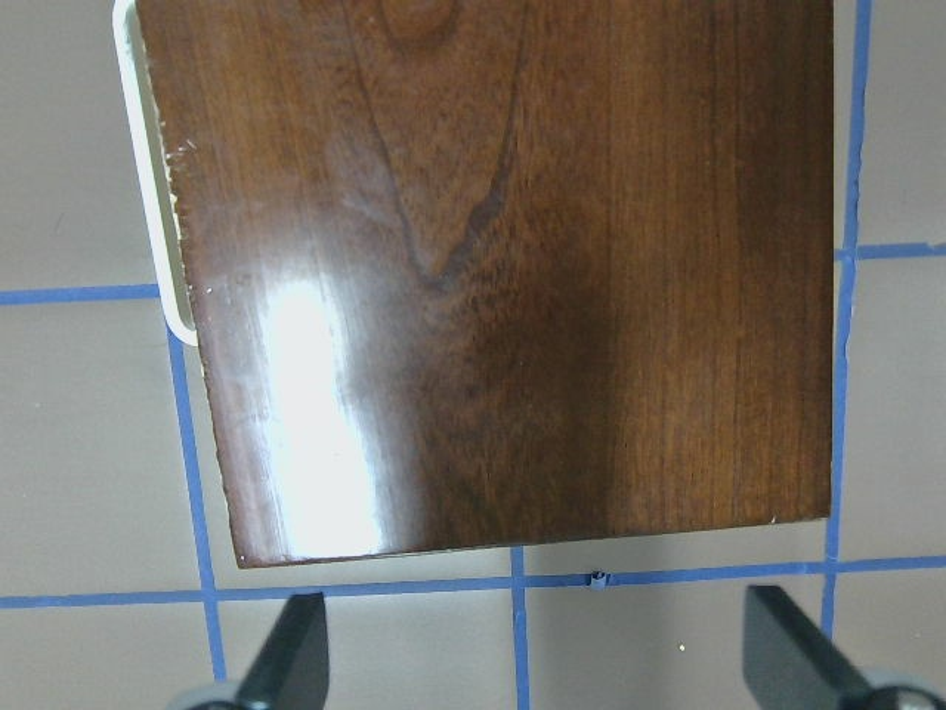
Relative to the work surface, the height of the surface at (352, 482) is 0 inches.
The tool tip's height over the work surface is 5 inches.
